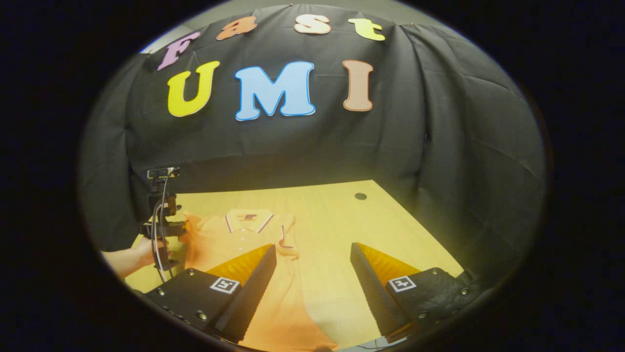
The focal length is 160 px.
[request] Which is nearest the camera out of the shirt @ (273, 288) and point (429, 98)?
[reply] The shirt @ (273, 288) is the nearer one.
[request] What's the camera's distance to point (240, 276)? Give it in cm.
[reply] Looks like 7.9 cm.
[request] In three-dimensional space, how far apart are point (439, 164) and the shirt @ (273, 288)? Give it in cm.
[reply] approx 86.4 cm
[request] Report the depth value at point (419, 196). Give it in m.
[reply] Estimated at 0.704 m.
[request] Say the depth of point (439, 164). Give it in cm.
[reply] The camera is 58.1 cm from point (439, 164).
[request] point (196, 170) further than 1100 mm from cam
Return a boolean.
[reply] false
